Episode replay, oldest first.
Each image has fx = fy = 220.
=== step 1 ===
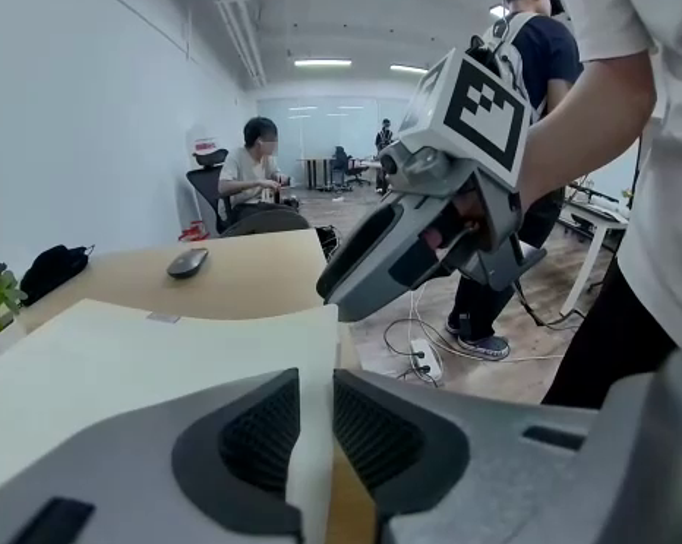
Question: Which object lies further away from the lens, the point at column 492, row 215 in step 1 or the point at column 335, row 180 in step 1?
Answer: the point at column 335, row 180 in step 1

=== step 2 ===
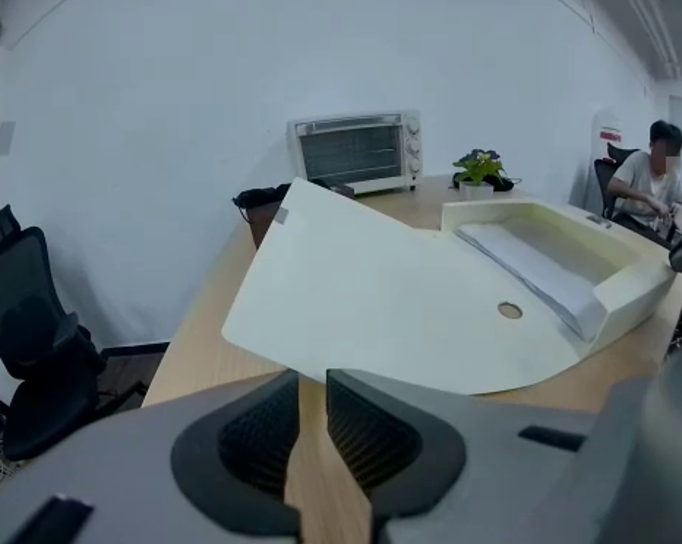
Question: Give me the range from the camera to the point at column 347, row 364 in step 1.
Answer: 7.7 inches

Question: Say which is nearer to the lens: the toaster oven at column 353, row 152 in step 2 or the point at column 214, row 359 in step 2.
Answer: the point at column 214, row 359 in step 2

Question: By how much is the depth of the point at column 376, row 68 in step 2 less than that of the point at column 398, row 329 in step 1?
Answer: 21.3 inches

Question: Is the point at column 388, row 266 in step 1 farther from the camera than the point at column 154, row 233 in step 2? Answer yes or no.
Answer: no

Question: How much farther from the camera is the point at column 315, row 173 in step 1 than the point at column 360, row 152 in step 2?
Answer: 158.8 inches

